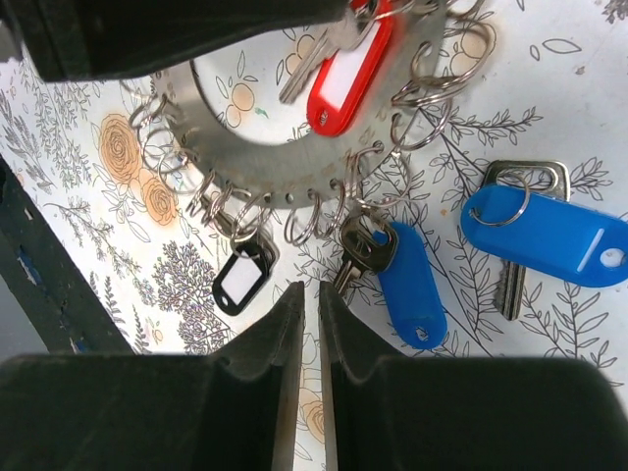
To make the blue-tagged key @ (x=576, y=244) as far from the camera as the black tag @ (x=245, y=274), which way would the blue-tagged key @ (x=576, y=244) need to move, away from the camera or toward the camera? Answer: away from the camera
In the camera's view, which way would the red-tagged key @ (x=345, y=76) need to slide to line up with the blue-tagged key @ (x=576, y=244): right or left? Answer: right
In the camera image, if the gripper moves a little to the right, is it moving toward or away from the blue-tagged key @ (x=576, y=244)? Answer: toward
If something is placed just right of the red-tagged key @ (x=345, y=76) in the picture, is it on the side of the red-tagged key @ (x=345, y=76) that faces the black tag @ (x=245, y=274)? Answer: no
Which of the blue-tagged key @ (x=576, y=244) or the black tag @ (x=245, y=274) could the wrist camera touch with a longer straight move? Answer: the black tag
If a horizontal line sweeps up the photo from its bottom edge, which would it touch first, the red-tagged key @ (x=345, y=76) or the blue-tagged key @ (x=576, y=244)? Answer: the blue-tagged key
